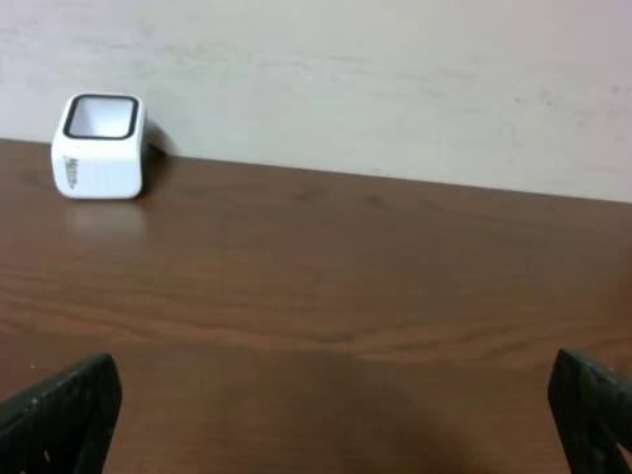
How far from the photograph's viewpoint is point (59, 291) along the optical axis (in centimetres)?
34.4

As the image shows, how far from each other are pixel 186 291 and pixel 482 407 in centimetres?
24.2

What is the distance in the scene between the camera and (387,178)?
59.0 centimetres

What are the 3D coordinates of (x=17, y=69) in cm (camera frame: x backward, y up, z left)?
(-54.4, 21.1, 37.5)

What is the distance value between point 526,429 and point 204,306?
24.6cm

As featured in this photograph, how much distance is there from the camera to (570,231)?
1.658 feet

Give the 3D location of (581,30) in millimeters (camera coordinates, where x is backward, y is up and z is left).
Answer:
(-491, 244, -315)

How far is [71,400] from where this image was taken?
0.078 meters

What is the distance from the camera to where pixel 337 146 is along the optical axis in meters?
0.576

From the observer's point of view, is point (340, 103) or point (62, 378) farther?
point (340, 103)

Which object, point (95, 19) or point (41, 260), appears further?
point (95, 19)

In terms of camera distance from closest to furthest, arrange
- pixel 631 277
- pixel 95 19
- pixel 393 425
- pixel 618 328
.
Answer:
1. pixel 393 425
2. pixel 618 328
3. pixel 631 277
4. pixel 95 19

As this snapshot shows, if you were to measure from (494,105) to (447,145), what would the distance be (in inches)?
2.97

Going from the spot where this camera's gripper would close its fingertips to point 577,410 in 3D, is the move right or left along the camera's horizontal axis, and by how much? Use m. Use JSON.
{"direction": "right", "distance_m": 0.050}

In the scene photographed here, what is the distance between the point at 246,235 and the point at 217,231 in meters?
0.030

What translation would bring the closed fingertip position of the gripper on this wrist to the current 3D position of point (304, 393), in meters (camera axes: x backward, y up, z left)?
(-0.187, -0.068, 0.010)

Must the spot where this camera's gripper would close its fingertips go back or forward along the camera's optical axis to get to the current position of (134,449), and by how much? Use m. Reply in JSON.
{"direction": "forward", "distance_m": 0.146}

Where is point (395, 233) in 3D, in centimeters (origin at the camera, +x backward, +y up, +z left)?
(-46.7, 0.4, -8.8)

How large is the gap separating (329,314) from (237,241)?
13.1 centimetres

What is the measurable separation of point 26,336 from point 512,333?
1.206 ft

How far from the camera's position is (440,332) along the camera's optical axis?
1.119 ft

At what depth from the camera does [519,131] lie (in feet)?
1.813

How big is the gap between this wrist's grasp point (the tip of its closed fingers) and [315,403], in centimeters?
19.5

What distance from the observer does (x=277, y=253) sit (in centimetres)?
41.5

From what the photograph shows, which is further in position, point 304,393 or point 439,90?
point 439,90

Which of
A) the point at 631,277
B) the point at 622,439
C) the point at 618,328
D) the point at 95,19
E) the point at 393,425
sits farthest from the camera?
the point at 95,19

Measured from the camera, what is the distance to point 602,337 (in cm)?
35.1
